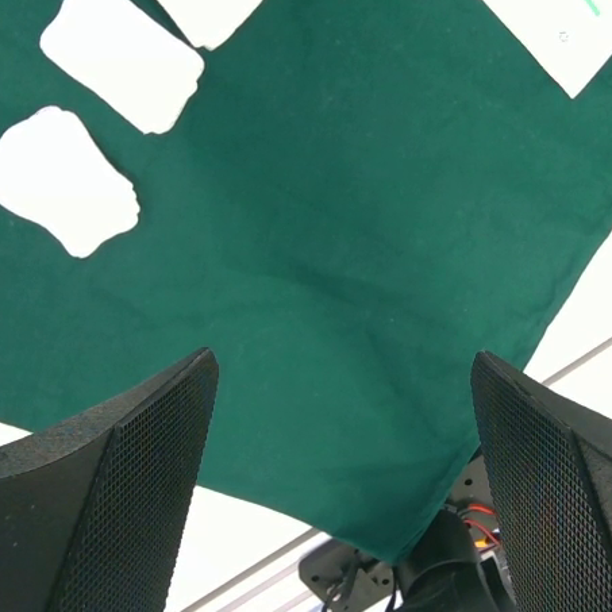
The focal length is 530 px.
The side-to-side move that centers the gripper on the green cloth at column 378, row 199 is 0.020 m right.
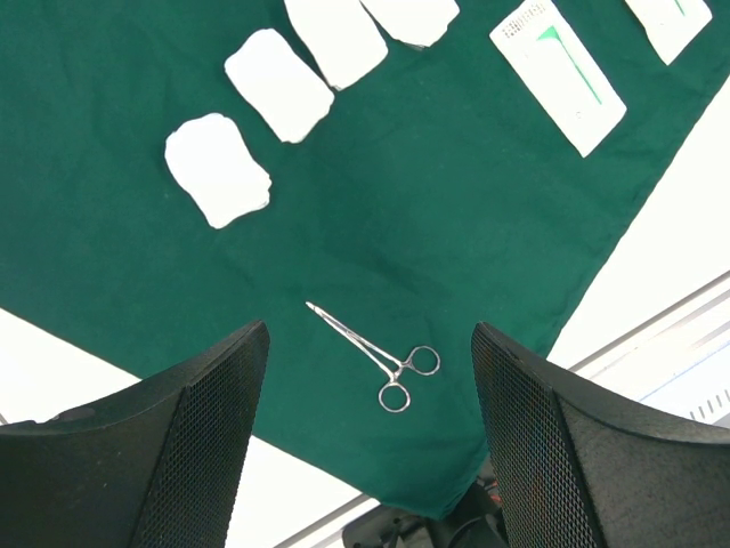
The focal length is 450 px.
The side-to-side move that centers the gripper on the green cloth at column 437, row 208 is 0.053 m right.
